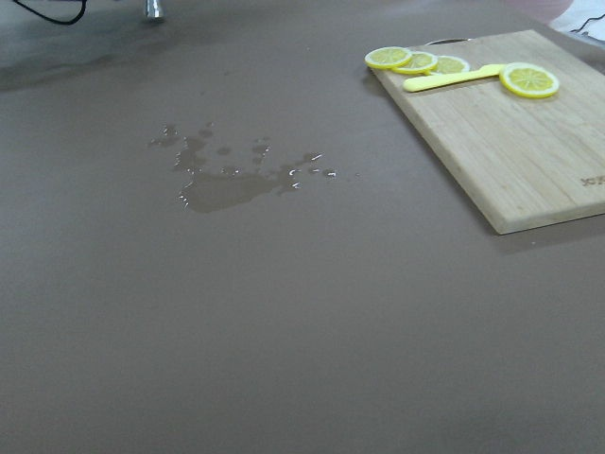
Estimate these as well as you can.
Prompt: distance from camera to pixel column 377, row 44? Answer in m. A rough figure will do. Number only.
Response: 0.73

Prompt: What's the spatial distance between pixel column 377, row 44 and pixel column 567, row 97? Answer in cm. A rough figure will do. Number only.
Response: 32

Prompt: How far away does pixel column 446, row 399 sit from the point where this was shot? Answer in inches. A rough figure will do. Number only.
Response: 11

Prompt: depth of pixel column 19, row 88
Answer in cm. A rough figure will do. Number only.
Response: 70

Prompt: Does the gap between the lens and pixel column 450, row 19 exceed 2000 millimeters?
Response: No

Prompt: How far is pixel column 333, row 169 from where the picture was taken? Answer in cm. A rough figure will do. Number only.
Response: 48

